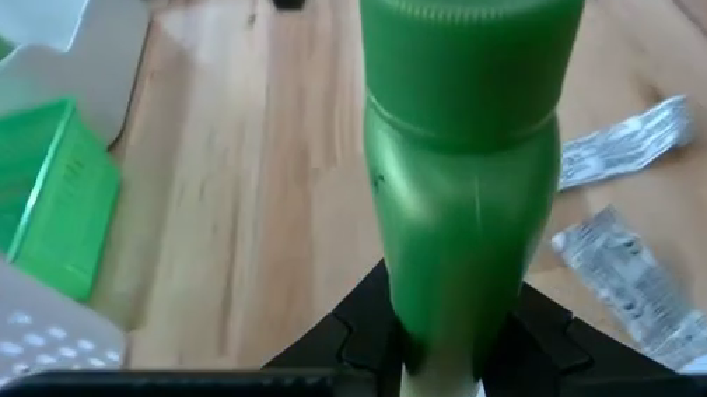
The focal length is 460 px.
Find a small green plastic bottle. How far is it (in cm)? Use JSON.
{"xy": [471, 13], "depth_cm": 3.6}
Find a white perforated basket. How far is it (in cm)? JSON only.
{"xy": [23, 330], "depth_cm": 16.5}
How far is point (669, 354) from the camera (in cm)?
16.3
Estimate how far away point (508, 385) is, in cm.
7.5
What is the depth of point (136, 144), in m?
0.308
